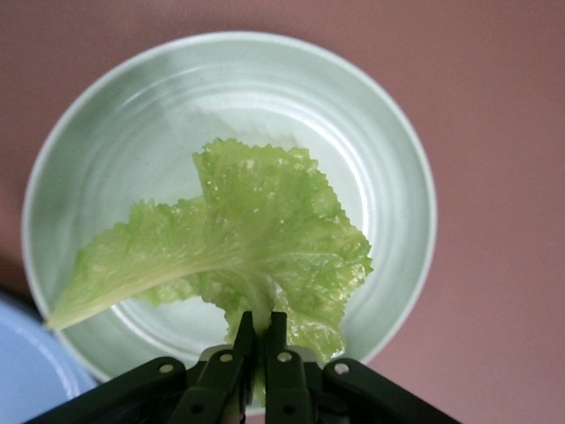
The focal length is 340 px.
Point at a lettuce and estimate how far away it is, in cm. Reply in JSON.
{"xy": [267, 242], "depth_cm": 16.2}
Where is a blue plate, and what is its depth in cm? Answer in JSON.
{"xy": [41, 377], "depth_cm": 18.2}
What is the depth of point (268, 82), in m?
0.159
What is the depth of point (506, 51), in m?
0.192
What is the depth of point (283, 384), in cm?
10.2
